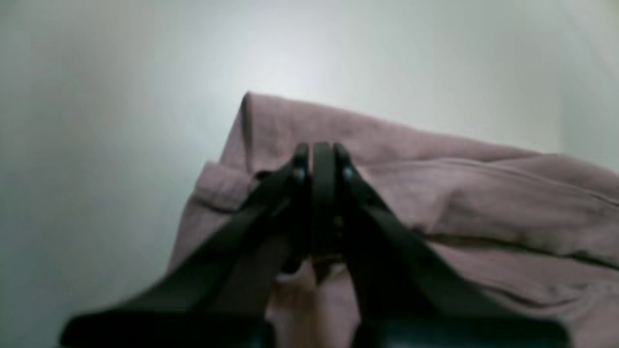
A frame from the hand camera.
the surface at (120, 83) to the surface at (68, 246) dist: 7.7 cm
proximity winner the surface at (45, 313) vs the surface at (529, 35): the surface at (45, 313)
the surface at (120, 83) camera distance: 12.6 cm
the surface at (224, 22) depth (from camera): 14.5 cm
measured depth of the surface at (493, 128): 17.9 cm
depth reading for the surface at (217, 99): 13.6 cm
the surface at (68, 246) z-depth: 11.0 cm
